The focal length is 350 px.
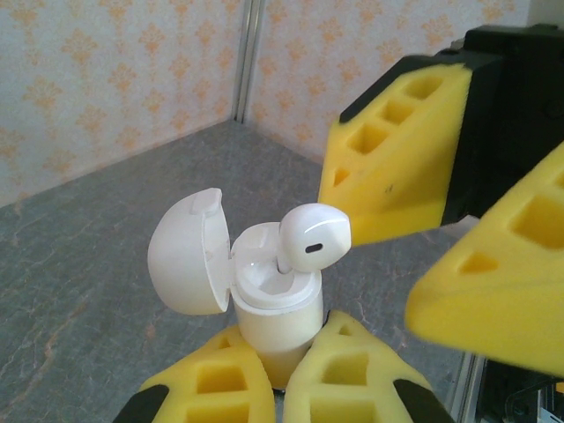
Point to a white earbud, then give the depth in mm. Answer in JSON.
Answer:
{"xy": [315, 236], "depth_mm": 72}

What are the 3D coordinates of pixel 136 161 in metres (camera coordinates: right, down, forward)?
(-0.296, -0.106, 0.722)

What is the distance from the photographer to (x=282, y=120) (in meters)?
0.928

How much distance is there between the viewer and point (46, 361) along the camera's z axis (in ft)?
1.300

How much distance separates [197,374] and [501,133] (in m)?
0.120

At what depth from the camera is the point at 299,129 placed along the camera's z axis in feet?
2.993

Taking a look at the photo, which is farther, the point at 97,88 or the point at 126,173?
the point at 126,173

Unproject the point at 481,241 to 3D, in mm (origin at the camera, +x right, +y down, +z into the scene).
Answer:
(39, 6, 66)

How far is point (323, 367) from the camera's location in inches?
2.63

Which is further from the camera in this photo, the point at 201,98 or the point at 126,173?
the point at 201,98

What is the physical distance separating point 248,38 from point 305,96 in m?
0.197

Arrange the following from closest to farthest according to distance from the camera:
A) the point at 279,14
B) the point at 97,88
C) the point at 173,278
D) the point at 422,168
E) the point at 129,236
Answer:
1. the point at 173,278
2. the point at 422,168
3. the point at 129,236
4. the point at 97,88
5. the point at 279,14

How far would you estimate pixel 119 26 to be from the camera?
59.2cm

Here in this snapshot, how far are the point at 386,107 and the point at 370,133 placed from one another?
0.010m

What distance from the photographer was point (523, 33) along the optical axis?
0.099 meters

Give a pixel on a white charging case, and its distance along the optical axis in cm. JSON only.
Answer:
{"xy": [275, 310], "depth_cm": 7.1}

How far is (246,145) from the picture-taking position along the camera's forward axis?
2.825ft

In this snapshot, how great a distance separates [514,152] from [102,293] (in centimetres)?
50.2

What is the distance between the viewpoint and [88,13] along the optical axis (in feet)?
1.778
